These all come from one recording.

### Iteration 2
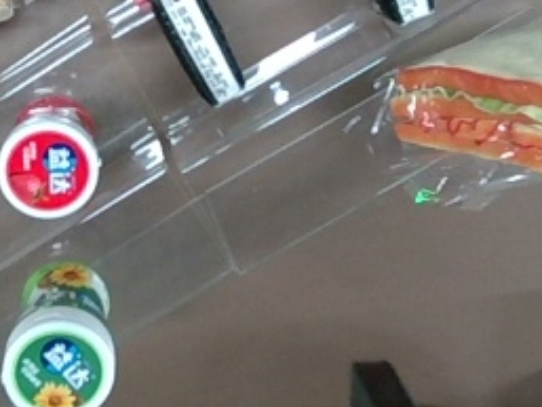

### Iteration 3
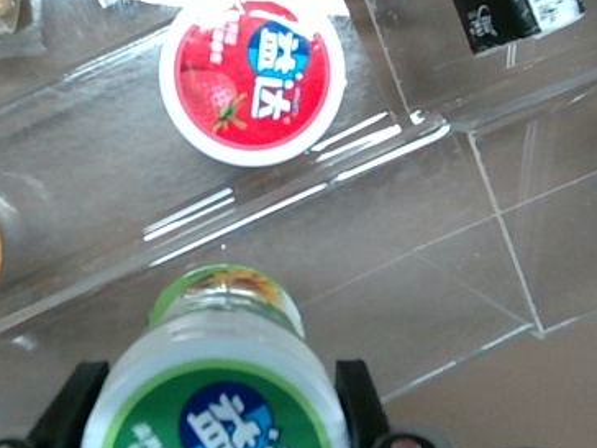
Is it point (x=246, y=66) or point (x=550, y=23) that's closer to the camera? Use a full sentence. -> Out of point (x=246, y=66) and point (x=550, y=23), closest to the camera is point (x=246, y=66).
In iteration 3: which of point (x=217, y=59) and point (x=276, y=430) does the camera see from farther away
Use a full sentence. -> Checking point (x=217, y=59) against point (x=276, y=430), the farther from the camera turns out to be point (x=217, y=59).
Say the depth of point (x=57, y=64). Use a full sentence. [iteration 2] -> Point (x=57, y=64) is at a depth of 57.3 cm.
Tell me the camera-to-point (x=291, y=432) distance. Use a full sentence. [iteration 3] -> The z-distance from the camera to point (x=291, y=432) is 12.5 cm.
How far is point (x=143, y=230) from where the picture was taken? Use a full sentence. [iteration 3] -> The distance between the lens and point (x=143, y=230) is 34.4 cm.
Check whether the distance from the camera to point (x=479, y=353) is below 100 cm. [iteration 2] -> yes
